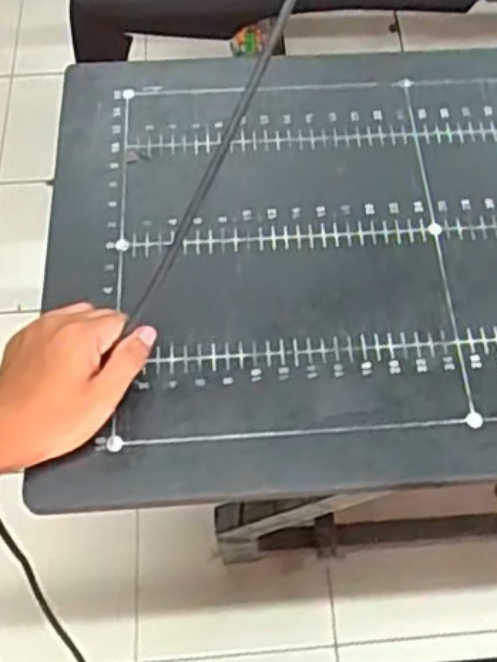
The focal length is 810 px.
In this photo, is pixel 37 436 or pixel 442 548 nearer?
pixel 37 436

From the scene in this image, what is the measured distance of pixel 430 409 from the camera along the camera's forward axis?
1.890 feet

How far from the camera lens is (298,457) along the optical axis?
562mm

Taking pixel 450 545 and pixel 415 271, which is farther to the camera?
pixel 450 545

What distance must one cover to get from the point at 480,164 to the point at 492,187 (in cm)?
2.9

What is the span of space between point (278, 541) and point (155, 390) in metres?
0.830

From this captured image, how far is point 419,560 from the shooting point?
1381 mm

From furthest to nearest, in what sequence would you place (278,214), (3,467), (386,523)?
1. (386,523)
2. (278,214)
3. (3,467)

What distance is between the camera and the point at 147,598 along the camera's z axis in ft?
4.651

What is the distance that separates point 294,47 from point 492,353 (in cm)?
38.4

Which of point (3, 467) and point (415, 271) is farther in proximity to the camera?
point (415, 271)

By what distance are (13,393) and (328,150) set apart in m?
0.331

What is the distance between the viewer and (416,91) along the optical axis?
709mm

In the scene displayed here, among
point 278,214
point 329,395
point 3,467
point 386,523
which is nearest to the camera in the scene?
point 3,467

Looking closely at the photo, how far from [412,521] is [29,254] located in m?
0.910

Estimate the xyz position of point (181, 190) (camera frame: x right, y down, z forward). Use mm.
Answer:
(-56, -117, 665)

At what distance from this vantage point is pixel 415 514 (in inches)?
53.11

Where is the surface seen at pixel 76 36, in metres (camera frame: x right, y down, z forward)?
(-0.180, -0.307, 0.820)

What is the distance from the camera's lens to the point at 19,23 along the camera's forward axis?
80.45 inches

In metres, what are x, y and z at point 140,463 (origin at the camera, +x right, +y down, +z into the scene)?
(-0.073, 0.089, 0.570)

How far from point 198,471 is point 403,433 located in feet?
0.469

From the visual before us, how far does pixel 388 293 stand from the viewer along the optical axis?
2.028ft

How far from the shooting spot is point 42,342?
0.550 m
